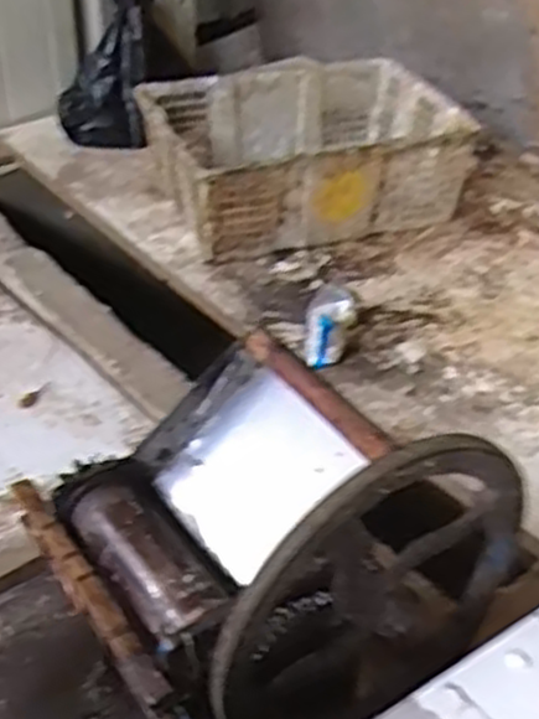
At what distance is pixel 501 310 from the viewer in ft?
4.346

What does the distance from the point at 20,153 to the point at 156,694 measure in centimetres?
134.7

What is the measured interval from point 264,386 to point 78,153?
1.102 m

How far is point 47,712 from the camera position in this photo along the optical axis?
2.652 ft

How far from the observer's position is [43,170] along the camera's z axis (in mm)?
1671

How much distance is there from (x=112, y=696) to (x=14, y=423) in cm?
44.2

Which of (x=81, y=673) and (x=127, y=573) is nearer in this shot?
(x=127, y=573)

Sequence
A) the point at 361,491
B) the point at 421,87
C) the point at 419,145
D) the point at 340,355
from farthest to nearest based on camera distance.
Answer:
the point at 421,87 > the point at 419,145 > the point at 340,355 > the point at 361,491

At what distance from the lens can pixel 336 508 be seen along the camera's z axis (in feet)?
1.755

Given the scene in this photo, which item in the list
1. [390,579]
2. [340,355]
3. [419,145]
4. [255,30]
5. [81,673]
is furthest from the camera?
[255,30]

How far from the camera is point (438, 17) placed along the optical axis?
1.787 m

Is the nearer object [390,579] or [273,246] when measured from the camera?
[390,579]

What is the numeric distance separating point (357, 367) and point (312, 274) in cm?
22.5

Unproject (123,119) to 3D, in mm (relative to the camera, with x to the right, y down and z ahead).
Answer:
(-271, -442, 1709)

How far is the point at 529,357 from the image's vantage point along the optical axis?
1.233 metres

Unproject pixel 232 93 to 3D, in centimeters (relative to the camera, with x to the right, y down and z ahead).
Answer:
(-6.4, -45.2, 158.3)

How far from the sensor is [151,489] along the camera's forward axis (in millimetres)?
725

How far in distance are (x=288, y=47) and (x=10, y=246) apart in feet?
3.431

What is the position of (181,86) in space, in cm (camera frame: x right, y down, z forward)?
(-14.8, -45.7, 155.6)

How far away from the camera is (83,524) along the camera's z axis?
2.229ft

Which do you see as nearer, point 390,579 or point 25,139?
point 390,579

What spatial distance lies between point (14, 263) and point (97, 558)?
2.907ft

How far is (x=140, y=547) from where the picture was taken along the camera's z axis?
652 millimetres
